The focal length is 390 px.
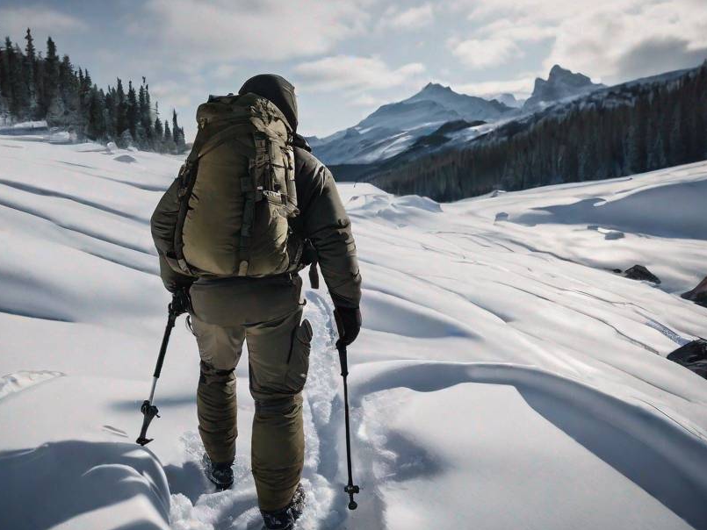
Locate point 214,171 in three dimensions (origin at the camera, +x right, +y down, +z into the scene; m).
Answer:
(-0.62, -0.42, 1.67)

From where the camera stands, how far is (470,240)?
47.8ft

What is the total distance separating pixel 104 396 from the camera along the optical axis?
7.66 feet

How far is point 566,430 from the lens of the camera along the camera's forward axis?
8.16 ft

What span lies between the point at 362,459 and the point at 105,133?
5881cm

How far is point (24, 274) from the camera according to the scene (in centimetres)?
312

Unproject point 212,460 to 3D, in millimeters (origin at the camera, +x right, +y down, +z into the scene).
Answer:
(-795, 1085, 2224)

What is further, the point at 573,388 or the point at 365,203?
the point at 365,203

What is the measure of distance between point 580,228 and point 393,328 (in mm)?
17868

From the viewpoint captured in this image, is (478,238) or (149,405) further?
(478,238)

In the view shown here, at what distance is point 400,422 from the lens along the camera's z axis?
255 cm

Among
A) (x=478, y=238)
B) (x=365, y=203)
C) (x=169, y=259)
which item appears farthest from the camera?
(x=365, y=203)

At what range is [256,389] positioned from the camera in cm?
199

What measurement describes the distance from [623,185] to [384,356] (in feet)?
89.6

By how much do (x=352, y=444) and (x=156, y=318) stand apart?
82.5 inches

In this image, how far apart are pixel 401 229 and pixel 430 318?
1043 cm

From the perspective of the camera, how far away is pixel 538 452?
7.44 feet

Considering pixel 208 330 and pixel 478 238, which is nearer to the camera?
pixel 208 330

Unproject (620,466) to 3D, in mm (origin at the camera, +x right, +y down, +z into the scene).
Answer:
(1452, 1089, 2221)

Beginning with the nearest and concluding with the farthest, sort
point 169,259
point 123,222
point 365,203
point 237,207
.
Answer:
point 237,207 < point 169,259 < point 123,222 < point 365,203

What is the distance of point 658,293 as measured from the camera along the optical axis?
9.74m

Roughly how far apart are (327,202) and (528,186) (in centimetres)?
7089

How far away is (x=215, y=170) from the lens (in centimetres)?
167
